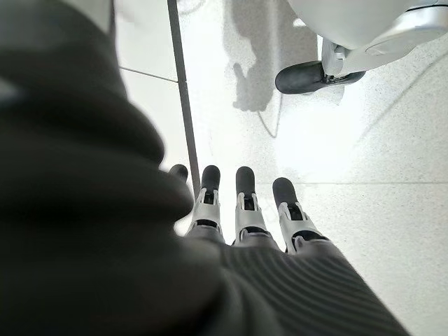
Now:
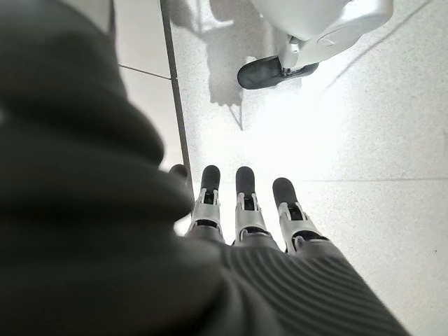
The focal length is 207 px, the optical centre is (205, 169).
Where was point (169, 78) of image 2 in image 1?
[176, 81]
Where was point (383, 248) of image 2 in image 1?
[400, 256]
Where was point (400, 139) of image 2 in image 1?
[416, 139]
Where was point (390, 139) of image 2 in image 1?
[404, 139]
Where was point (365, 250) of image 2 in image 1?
[379, 259]
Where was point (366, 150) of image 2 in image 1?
[378, 150]
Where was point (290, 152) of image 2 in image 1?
[296, 153]
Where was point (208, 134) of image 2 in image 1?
[215, 136]
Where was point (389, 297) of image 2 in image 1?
[407, 311]
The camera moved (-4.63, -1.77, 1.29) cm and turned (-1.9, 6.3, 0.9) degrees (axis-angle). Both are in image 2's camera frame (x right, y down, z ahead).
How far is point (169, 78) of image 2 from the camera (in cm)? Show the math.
Match in image 1: (176, 81)
Lens distortion: small
Without the rotation = (176, 81) rotated by (1.9, -6.3, -0.9) degrees = (150, 71)
Shift in x = 150 - 169 = -19 px
Pixels from centre = 150 - 205 = -55 px
Depth = (focal length × move right - pixels from centre × move ahead) / shift = (207 × (-4.63) - (-55) × 1.29) / (-19) = (-958.41 - (-70.95)) / (-19) = -887.46 / (-19) = 46.7 cm
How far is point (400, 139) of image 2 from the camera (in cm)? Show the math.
Match in image 1: (416, 139)
Lens distortion: small
Without the rotation = (416, 139) rotated by (1.9, -6.3, -0.9) degrees = (375, 132)
Shift in x = 375 - 400 = -25 px
Pixels from centre = 375 - 205 = 170 px
Depth = (focal length × move right - pixels from centre × move ahead) / shift = (207 × (-4.63) - 170 × 1.29) / (-25) = (-958.41 - 219.3) / (-25) = -1177.71 / (-25) = 47.1 cm
